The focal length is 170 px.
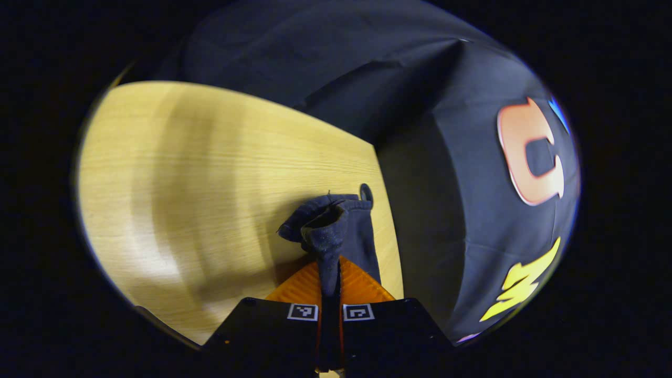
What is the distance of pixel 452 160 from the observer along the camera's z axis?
30.5 centimetres

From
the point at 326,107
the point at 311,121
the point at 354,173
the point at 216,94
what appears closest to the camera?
the point at 216,94

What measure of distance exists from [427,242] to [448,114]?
360mm

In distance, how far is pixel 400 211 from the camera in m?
0.400

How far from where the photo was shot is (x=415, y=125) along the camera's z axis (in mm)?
353

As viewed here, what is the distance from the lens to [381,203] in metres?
0.365

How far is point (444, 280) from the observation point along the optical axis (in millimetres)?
316

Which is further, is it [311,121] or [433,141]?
[433,141]

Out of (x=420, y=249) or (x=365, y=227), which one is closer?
(x=365, y=227)

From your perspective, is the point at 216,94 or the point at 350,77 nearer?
the point at 216,94

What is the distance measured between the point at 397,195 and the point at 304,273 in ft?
1.151

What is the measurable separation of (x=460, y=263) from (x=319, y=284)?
1.299ft

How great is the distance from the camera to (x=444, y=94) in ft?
0.935

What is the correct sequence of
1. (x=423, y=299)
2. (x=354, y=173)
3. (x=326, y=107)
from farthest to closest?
(x=326, y=107) → (x=423, y=299) → (x=354, y=173)

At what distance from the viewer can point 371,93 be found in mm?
408

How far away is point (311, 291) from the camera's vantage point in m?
0.087

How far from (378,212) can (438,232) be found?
168 millimetres

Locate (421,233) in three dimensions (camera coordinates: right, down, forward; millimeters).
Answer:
(213, 115, 363)

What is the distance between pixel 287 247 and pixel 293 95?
530mm

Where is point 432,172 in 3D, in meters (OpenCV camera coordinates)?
(0.225, -0.051, 0.338)

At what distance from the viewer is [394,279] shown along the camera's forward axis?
34.2 centimetres

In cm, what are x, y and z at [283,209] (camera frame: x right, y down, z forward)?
(-4.5, 1.7, 14.2)

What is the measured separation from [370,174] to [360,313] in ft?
1.032
